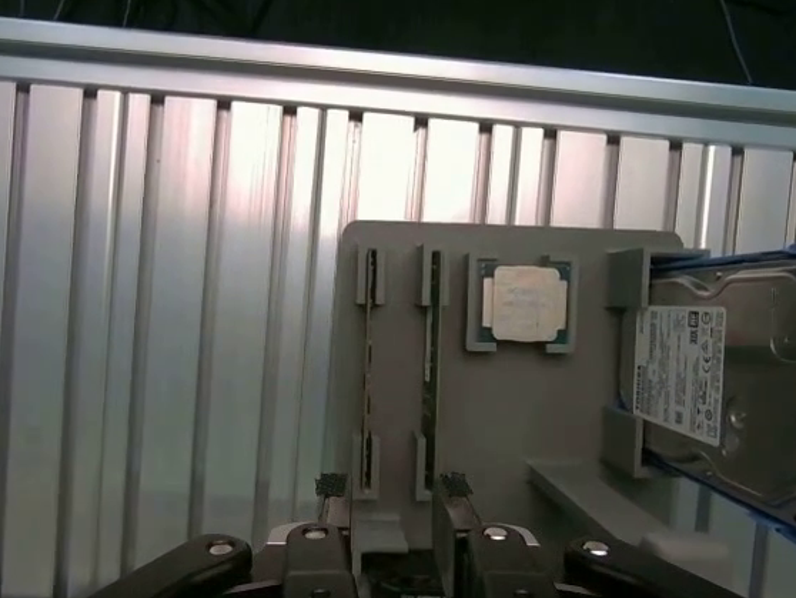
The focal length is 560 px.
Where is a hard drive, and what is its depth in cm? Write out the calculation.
Position in the image: (719, 354)
Edges: (718, 260), (718, 490)
Apparent size = 490 - 260 = 230 px
Actual size ≈ 10.4 cm
Depth = focal length · actual size / apparent size = 560 · 10.4 / 230 = 25.3 cm
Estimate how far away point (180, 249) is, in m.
0.337
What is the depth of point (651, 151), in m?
0.345
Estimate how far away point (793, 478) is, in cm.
20.6
